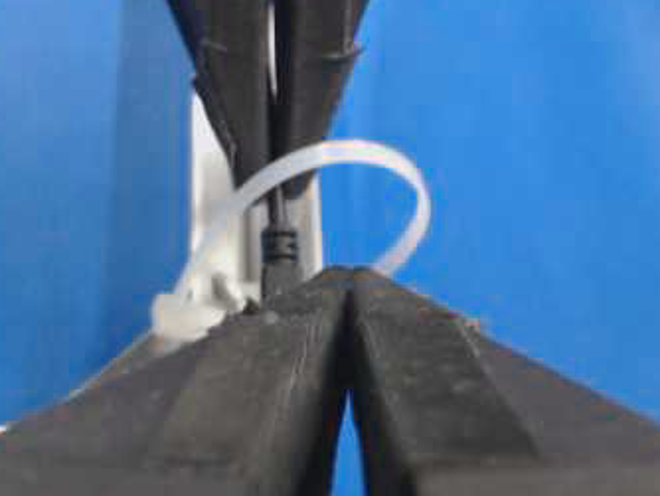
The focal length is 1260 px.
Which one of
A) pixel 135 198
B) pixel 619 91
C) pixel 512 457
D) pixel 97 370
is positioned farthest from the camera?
pixel 619 91

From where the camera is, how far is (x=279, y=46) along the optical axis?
23.4cm

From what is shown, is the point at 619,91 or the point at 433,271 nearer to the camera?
the point at 433,271

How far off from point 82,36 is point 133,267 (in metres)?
0.084

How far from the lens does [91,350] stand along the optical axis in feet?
0.964

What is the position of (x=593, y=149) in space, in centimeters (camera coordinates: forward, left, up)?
(34.2, -7.2, 2.7)

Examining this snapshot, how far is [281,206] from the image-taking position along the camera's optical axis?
0.234m

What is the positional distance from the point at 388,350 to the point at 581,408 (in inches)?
1.00

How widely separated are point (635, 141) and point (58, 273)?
15.9 cm

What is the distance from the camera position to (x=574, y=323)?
307 mm

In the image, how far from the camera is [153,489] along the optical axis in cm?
7.5

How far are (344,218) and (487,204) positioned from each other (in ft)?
0.124

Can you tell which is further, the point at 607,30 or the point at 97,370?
the point at 607,30

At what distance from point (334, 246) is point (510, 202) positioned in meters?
0.049

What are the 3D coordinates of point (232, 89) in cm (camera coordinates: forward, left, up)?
(22.9, 1.8, 2.9)

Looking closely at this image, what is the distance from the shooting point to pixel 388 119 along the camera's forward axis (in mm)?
344

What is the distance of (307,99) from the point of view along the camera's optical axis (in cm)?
23.2

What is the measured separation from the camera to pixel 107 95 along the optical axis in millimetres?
344

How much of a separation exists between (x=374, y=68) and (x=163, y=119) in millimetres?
62

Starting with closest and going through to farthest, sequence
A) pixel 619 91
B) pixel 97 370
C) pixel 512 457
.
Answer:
pixel 512 457
pixel 97 370
pixel 619 91

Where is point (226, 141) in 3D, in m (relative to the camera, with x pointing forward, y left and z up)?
(0.236, 0.019, 0.020)

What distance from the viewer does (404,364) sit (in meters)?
0.108
